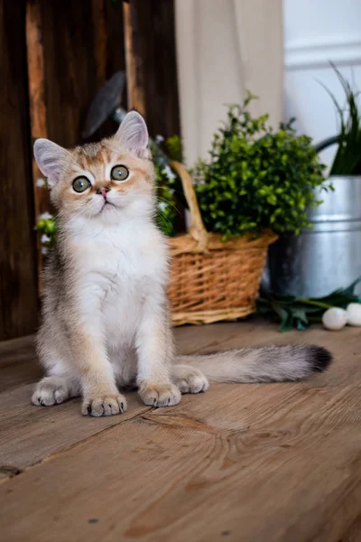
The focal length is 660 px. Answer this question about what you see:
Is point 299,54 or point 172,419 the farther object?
point 299,54

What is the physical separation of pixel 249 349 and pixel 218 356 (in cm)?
9

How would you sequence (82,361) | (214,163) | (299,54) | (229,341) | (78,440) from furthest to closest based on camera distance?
(299,54), (214,163), (229,341), (82,361), (78,440)

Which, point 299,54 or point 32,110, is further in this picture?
point 299,54

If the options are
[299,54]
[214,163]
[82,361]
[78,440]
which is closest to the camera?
[78,440]

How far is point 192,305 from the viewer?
2.79m

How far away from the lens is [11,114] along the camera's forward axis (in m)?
2.59

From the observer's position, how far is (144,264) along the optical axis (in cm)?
159

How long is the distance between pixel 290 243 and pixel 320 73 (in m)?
1.46

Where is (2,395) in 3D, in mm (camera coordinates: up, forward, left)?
(-323, 1716, 464)

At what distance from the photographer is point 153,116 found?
340 cm

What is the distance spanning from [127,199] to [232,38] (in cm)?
249

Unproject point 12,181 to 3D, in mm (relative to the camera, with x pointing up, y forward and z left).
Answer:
(354, 2596, 663)

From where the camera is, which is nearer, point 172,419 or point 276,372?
point 172,419

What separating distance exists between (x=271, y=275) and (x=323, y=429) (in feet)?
6.26

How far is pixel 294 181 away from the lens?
2.69 m

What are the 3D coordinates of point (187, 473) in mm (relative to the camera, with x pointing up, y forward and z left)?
(-326, 1062, -11)

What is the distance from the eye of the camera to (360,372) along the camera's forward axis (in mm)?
1798

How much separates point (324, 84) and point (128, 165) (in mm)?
2653

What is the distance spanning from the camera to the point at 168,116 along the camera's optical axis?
3551mm

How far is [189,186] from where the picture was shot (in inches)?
100

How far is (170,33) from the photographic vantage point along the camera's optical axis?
11.8 feet

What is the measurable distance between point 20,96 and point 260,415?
5.87ft
